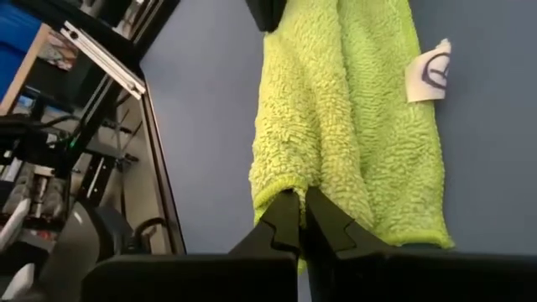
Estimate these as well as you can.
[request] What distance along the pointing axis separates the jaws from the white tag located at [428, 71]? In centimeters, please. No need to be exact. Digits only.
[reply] 4
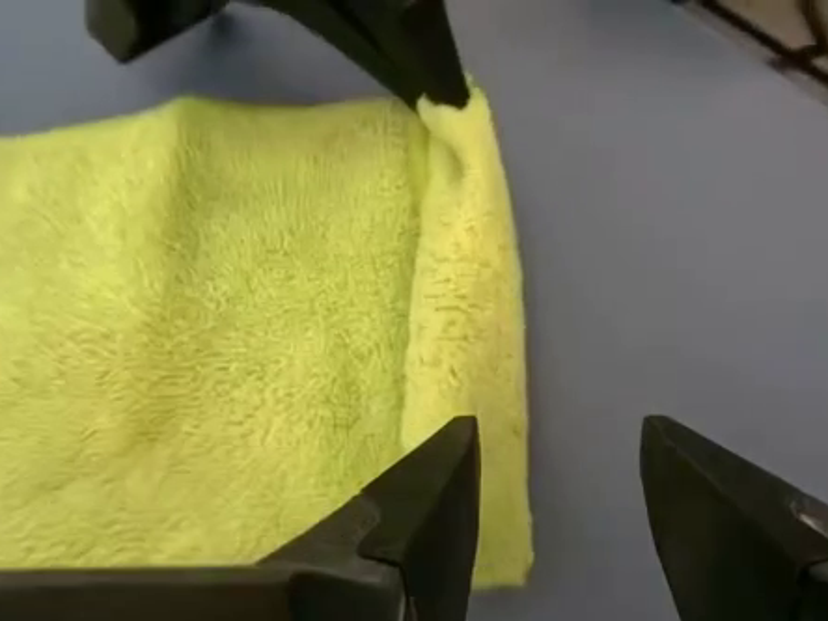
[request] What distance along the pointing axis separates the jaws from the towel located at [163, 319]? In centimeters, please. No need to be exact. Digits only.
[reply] 7
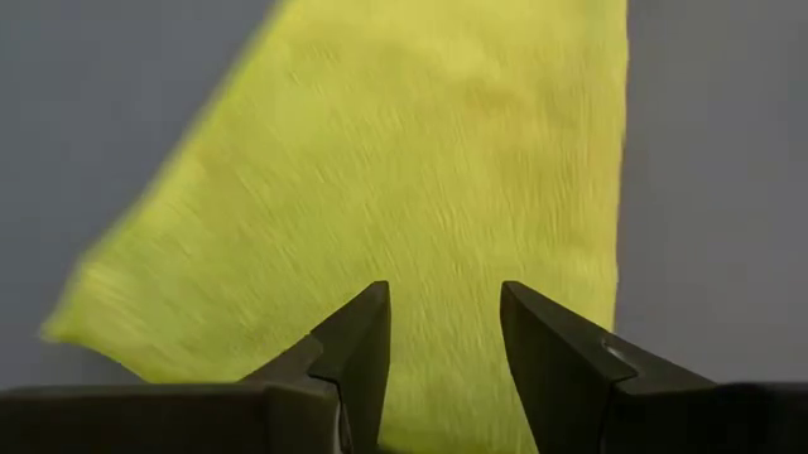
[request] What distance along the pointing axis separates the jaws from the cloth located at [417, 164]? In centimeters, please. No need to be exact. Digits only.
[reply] 6
